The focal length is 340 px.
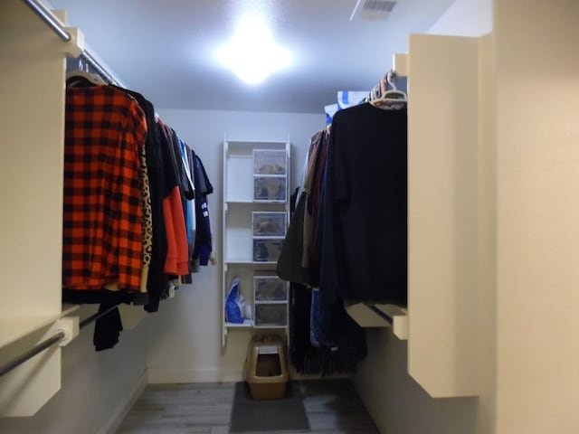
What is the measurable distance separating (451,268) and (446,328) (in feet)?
0.67

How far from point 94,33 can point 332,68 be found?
4.19ft

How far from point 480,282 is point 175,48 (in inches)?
71.8

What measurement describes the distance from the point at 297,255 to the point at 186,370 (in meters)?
1.78

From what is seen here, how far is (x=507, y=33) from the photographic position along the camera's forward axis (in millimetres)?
1106

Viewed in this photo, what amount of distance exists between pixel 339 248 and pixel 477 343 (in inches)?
22.6

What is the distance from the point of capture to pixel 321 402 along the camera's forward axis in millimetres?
2541

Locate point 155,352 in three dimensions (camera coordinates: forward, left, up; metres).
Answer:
(2.86, 1.12, -1.13)

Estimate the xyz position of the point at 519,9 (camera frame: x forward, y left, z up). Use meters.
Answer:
(1.11, -0.75, 0.68)

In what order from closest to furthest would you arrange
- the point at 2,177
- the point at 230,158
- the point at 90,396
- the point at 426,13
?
the point at 2,177 → the point at 426,13 → the point at 90,396 → the point at 230,158

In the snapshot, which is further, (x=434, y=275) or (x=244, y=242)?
(x=244, y=242)

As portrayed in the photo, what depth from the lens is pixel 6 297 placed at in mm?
1069

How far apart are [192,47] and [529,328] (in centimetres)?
195

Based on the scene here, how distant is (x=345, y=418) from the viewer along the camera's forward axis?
2.35 metres

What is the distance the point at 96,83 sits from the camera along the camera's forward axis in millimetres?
1290

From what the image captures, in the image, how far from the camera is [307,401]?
254 cm

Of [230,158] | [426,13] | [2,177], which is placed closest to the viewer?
[2,177]

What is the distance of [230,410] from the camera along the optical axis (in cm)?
242

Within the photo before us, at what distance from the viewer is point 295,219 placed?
1.79 metres

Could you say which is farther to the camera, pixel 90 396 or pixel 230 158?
pixel 230 158

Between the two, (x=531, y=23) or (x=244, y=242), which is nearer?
(x=531, y=23)

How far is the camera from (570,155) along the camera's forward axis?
1.11 m

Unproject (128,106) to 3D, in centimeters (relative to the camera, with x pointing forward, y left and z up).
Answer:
(119, 56, 39)
